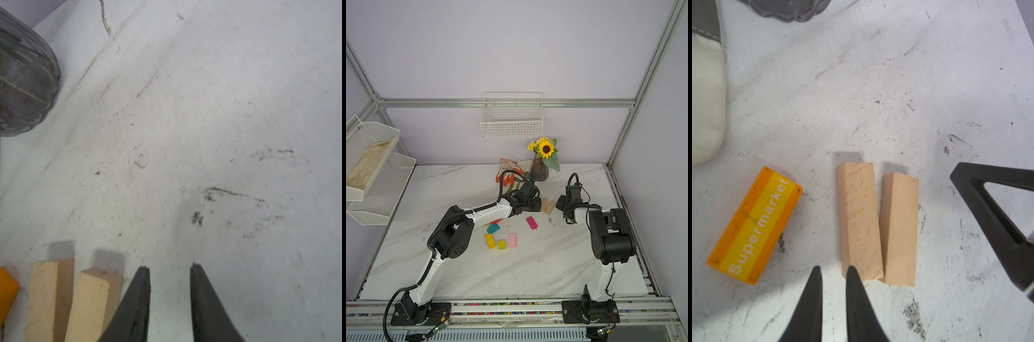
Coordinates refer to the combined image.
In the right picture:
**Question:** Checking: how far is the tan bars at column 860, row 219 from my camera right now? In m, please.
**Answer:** Roughly 0.133 meters.

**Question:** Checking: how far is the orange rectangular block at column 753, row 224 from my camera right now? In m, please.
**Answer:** Roughly 0.111 meters.

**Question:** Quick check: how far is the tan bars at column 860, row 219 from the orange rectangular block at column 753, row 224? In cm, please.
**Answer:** Around 6.7 centimeters.

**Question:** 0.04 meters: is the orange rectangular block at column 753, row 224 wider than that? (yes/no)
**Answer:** No

